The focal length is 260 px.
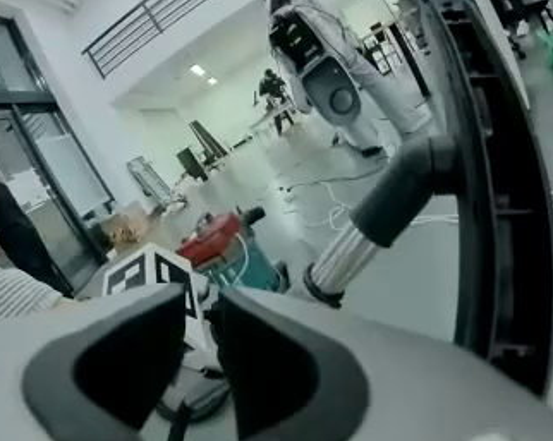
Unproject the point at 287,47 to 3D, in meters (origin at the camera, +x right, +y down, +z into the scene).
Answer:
(0.129, -1.098, 1.468)

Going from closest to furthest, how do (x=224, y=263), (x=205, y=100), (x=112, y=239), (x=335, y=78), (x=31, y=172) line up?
1. (x=224, y=263)
2. (x=335, y=78)
3. (x=31, y=172)
4. (x=112, y=239)
5. (x=205, y=100)

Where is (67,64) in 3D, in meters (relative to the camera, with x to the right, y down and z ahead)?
(-3.594, -2.680, 3.008)

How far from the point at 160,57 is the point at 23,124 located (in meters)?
2.811

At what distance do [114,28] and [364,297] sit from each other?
5747 mm

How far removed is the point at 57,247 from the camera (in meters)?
2.344

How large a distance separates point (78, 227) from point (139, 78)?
3131 mm

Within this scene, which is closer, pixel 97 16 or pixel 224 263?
pixel 224 263

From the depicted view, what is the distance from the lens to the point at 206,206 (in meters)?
3.166

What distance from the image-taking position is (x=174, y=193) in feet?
15.180

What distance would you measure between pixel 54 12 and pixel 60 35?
0.686m

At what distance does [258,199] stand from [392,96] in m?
1.371

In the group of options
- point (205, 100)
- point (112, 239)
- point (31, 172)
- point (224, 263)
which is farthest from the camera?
point (205, 100)

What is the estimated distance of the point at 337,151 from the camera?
7.806ft

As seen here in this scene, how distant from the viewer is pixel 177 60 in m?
4.244

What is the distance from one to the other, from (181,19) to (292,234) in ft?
14.982

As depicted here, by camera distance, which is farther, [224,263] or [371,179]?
[371,179]

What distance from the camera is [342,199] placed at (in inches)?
62.43

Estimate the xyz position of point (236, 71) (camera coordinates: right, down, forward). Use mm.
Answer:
(-913, -3939, 6101)

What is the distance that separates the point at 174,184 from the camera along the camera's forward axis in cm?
567.8

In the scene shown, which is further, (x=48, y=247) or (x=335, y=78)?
(x=48, y=247)

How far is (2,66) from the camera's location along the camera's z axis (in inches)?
77.13

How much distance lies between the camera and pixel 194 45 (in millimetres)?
4018
